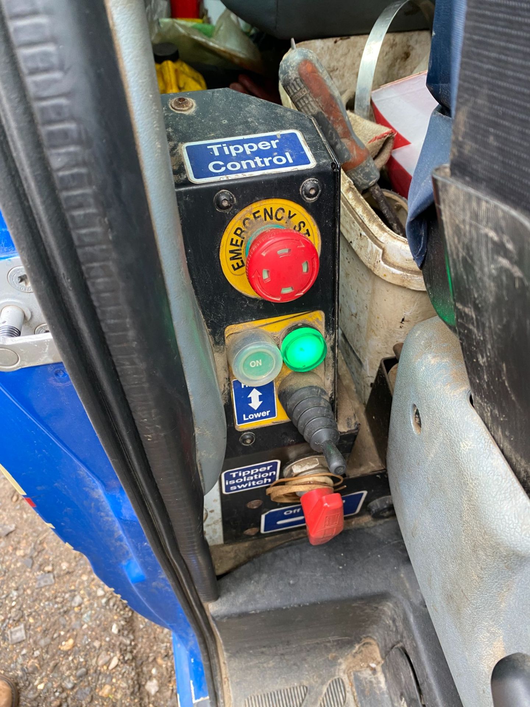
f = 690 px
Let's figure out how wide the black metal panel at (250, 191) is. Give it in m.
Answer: 0.090
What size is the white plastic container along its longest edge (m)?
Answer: 0.283
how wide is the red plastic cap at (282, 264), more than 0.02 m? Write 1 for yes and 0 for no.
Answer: 1
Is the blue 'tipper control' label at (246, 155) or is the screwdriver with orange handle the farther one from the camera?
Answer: screwdriver with orange handle
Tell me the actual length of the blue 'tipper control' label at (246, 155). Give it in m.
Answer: 0.070
